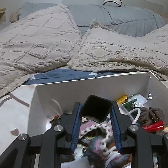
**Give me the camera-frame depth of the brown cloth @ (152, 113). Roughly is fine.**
0.23m

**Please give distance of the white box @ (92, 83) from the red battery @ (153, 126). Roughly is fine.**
0.17m

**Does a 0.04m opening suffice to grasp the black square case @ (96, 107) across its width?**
yes

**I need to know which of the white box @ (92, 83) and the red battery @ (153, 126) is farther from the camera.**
the white box

